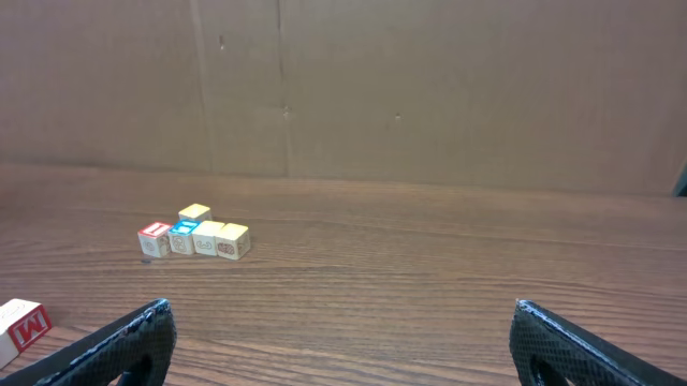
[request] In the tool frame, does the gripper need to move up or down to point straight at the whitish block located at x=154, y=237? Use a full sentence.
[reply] For pointing at the whitish block located at x=154, y=237, the required vertical shift in the end effector's frame is down.
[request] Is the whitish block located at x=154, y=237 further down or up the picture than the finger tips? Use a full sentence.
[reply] In the picture, the whitish block located at x=154, y=237 appears further up.
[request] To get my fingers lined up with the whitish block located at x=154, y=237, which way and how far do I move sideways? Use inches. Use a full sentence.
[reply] The lateral shift required before the jaws line up with the whitish block located at x=154, y=237 is 8.8 in to the left.
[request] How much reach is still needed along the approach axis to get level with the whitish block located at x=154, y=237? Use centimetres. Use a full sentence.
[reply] The fingertips would draw even with the whitish block located at x=154, y=237 after a forward move of 27.8 cm.
